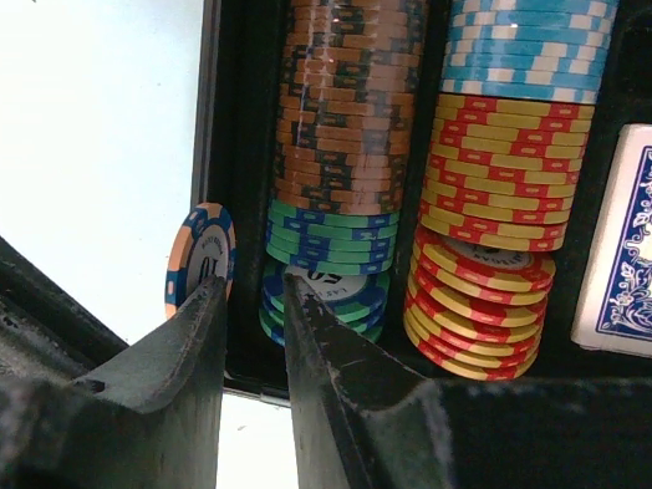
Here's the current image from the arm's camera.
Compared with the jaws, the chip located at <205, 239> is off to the left.
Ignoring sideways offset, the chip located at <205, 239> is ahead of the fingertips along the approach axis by 6 millimeters.
